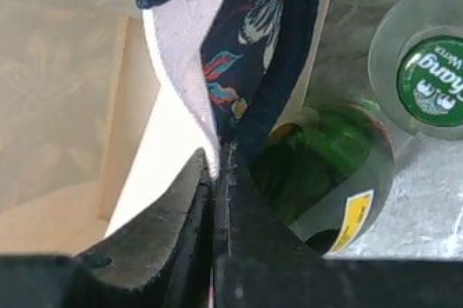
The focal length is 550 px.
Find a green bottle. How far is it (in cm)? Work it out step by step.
Pixel: (324, 170)
Opposite edges: (286, 123), (379, 211)
Size in the image = √((379 − 286)² + (211 − 123)²) = 128 px
True size ≈ 6.1 cm
Depth = focal length × true size ÷ size in the image = 550 × 6.1 ÷ 128 = 26.2 cm
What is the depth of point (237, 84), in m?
0.151
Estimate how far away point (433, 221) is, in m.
0.329
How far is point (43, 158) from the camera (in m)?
0.346
